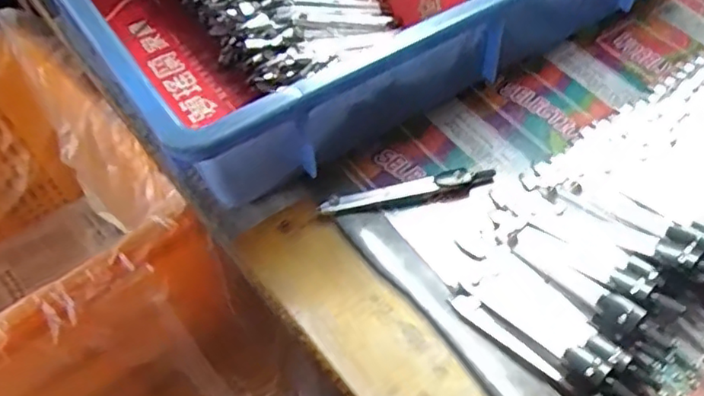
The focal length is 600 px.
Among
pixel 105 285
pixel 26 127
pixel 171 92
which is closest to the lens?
pixel 171 92

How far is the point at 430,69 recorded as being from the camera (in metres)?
0.391

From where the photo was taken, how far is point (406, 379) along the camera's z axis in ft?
0.990

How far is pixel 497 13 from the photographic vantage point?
0.378 m

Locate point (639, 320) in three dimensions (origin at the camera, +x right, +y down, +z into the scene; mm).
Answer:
(143, 61, 279)

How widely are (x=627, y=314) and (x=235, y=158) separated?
0.218 meters

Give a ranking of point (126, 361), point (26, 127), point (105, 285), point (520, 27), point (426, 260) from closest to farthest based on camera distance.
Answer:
point (426, 260) → point (520, 27) → point (105, 285) → point (126, 361) → point (26, 127)

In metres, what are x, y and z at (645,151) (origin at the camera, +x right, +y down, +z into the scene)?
(0.187, -0.030, 0.367)

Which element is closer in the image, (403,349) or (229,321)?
(403,349)

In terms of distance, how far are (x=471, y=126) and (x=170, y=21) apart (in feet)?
0.830

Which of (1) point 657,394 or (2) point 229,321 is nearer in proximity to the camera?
(1) point 657,394

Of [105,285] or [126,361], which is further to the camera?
[126,361]

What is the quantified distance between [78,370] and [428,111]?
0.396 m

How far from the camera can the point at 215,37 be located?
0.462 m

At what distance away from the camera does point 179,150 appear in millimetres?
315

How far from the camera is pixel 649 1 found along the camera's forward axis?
488 millimetres

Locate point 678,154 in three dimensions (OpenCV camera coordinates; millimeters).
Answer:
(203, -28, 354)

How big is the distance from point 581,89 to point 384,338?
0.243 meters

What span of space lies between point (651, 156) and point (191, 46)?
336 mm

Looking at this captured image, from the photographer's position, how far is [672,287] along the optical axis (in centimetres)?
29.1

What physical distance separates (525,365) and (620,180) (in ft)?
0.419

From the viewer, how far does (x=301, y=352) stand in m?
0.629

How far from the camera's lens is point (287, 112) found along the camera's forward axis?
33.1 centimetres
